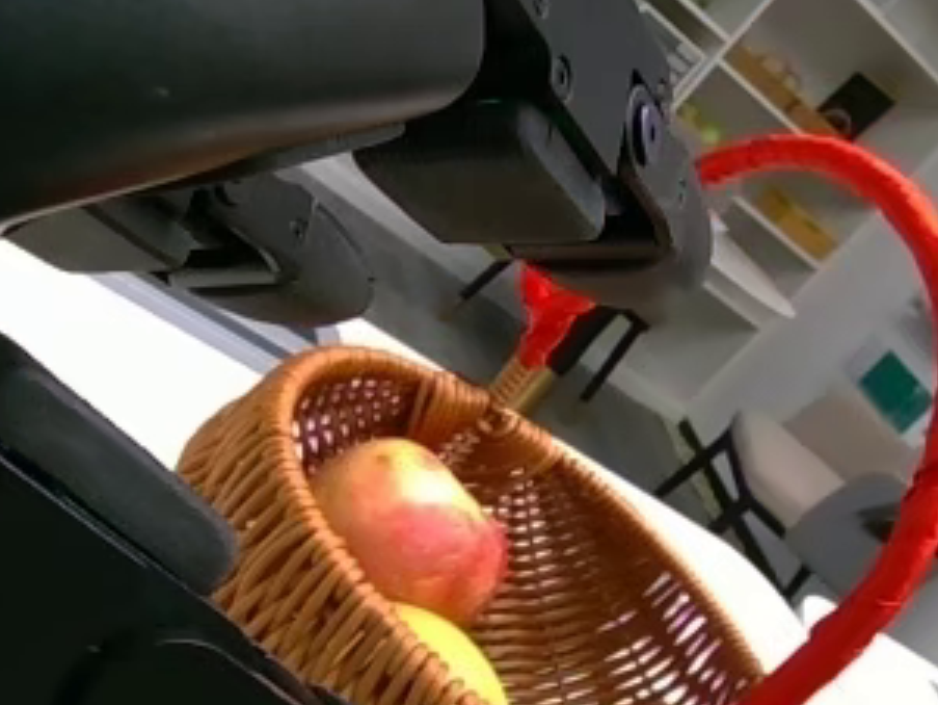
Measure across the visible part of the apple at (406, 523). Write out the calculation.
Actual size ≈ 5.7 cm
Edge pixels: (344, 455), (483, 606)
Size in the image = √((483 − 344)² + (606 − 455)²) = 205 px
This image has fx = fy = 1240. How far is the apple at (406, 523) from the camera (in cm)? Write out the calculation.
Distance from the camera = focal length × actual size / size in the image = 1240 × 5.7 / 205 = 34.5 cm
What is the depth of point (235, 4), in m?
0.07
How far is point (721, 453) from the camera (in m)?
3.74
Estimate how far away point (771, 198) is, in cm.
395.9
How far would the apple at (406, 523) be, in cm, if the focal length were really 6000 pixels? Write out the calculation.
Distance from the camera = focal length × actual size / size in the image = 6000 × 5.7 / 205 = 166.8 cm
